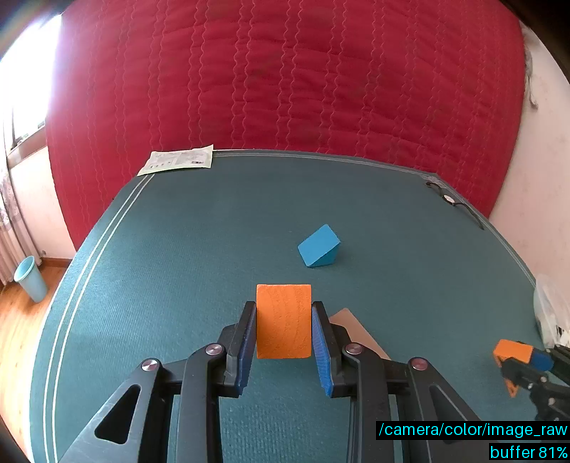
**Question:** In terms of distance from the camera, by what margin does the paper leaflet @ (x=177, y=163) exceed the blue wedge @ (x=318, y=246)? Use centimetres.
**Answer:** 14.4 centimeters

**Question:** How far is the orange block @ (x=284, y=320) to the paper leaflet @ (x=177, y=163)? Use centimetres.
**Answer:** 36.8 centimeters

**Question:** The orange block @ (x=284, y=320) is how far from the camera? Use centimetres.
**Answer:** 11.4 centimeters

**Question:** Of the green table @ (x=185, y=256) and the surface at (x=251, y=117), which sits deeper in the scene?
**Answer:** the surface at (x=251, y=117)

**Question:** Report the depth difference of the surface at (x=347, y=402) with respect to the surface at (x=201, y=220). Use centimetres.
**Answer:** -12.4 centimeters

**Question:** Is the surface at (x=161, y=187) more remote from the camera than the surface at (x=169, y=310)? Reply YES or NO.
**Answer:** YES

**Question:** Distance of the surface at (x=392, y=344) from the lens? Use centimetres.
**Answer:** 15.1 centimeters

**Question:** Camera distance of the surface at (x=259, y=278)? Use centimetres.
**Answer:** 19.0 centimeters

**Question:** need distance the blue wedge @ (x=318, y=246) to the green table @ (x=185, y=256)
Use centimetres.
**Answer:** 12.8 centimeters

